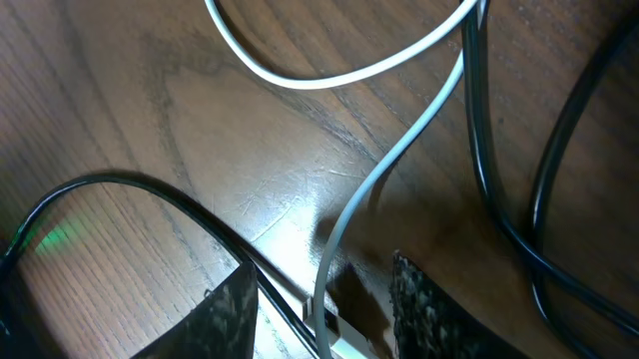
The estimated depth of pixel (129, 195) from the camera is 0.146 meters.
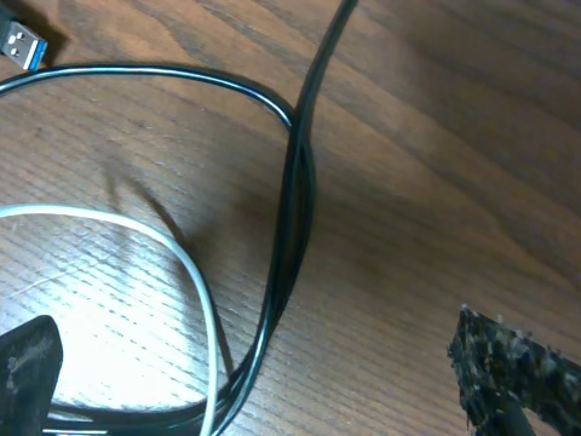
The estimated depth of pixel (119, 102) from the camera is 0.137 meters.
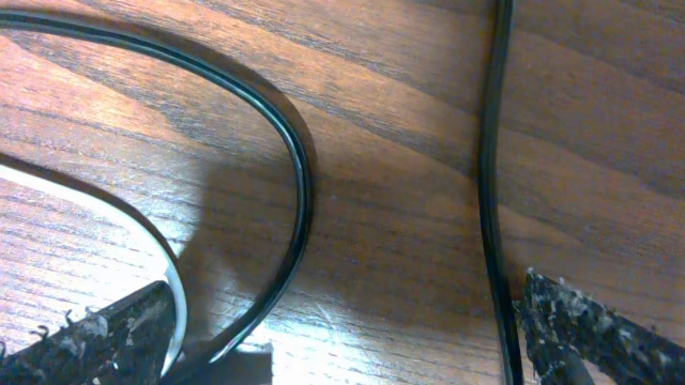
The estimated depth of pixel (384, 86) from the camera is 0.091 meters.
